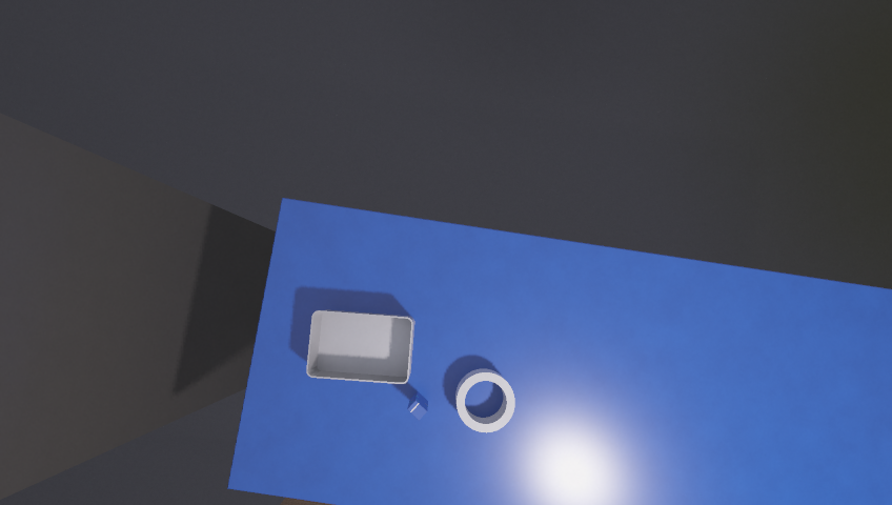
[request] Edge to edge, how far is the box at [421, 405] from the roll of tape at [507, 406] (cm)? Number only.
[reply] 5
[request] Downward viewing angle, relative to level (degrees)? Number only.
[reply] 84
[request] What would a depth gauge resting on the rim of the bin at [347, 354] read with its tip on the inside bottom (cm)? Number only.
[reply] 6
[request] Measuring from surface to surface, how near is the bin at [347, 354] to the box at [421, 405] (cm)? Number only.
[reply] 3
